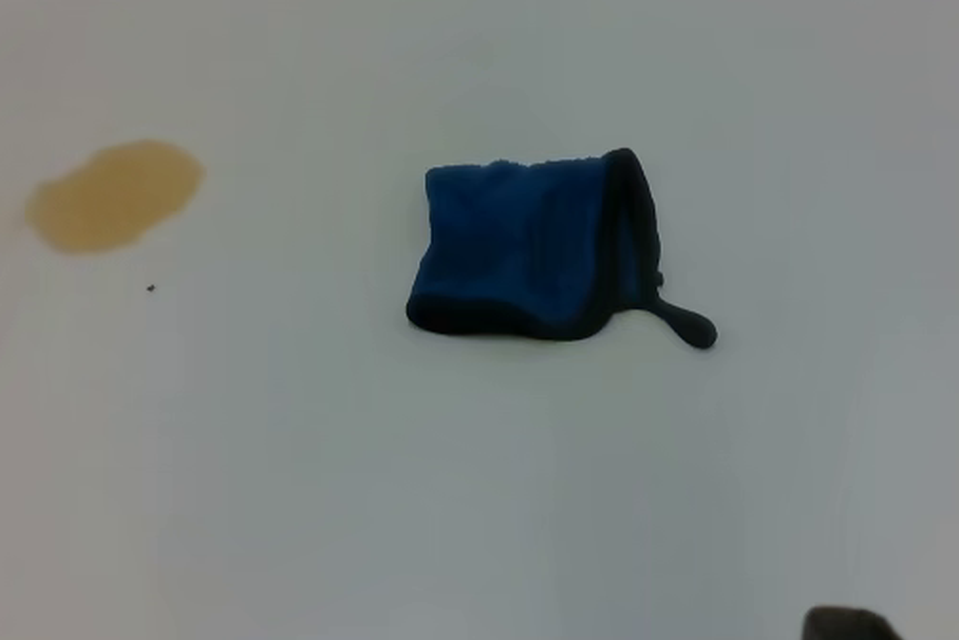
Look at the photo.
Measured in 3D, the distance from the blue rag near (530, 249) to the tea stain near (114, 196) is 0.227 meters.
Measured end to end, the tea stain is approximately 0.090 meters.
